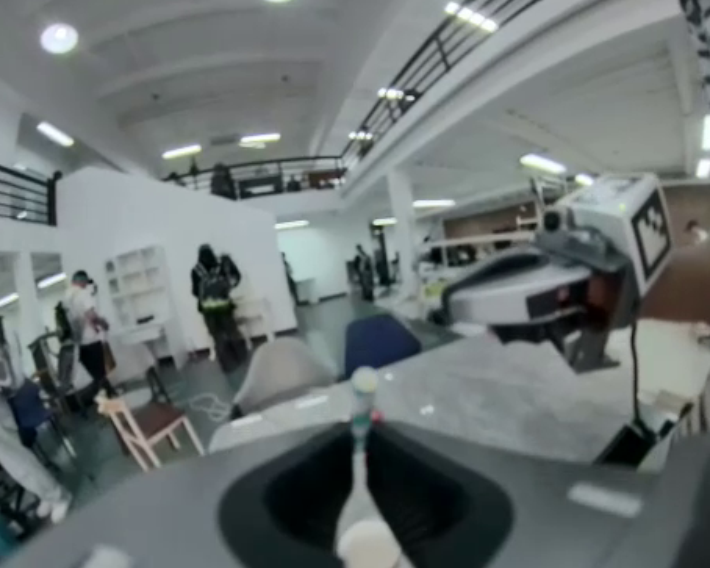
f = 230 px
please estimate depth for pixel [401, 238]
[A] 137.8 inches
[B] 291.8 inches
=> [A]
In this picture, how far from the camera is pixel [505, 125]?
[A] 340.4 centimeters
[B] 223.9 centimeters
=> [B]
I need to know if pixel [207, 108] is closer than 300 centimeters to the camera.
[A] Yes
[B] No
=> [B]
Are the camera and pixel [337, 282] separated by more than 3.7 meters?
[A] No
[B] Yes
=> [B]
